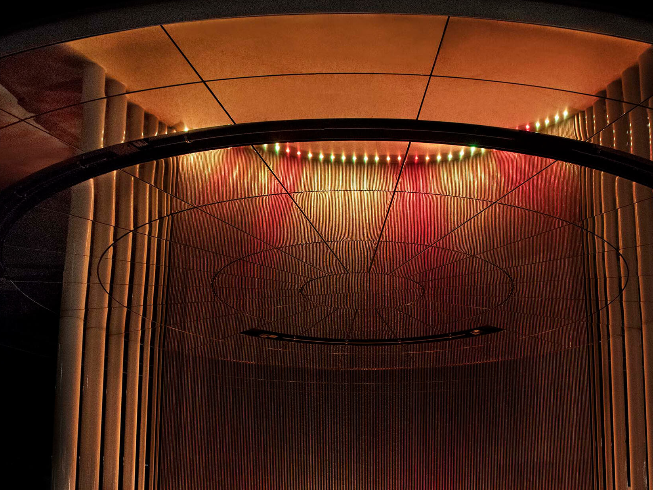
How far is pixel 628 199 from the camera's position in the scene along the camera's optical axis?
6.57 meters

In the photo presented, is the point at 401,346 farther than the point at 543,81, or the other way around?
the point at 401,346

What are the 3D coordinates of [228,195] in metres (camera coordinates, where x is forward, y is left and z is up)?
(6.56, 0.71, 0.36)

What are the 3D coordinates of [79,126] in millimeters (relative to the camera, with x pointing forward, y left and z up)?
(5370, 1462, 699)

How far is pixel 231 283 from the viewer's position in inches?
326

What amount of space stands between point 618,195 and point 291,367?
209 inches

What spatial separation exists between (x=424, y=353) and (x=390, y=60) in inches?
226

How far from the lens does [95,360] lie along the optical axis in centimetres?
890

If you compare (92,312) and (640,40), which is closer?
(640,40)

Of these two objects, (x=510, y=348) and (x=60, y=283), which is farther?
(x=510, y=348)

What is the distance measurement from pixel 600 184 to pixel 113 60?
3711 millimetres

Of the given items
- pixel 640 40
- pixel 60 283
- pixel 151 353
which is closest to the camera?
pixel 640 40

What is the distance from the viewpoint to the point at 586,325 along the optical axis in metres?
8.81

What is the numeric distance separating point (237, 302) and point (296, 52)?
12.8 ft

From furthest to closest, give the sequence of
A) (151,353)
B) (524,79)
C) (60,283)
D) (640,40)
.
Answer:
1. (151,353)
2. (60,283)
3. (524,79)
4. (640,40)

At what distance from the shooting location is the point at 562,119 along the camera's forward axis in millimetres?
6129

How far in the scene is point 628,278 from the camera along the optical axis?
7.81 metres

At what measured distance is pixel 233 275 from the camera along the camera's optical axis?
8.01 m

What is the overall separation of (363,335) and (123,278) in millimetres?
2671

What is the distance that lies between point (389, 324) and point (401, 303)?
843 millimetres

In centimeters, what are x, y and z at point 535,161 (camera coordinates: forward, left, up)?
(611, -143, 57)

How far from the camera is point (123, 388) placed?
30.3 feet

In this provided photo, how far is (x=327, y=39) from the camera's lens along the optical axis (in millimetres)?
4968
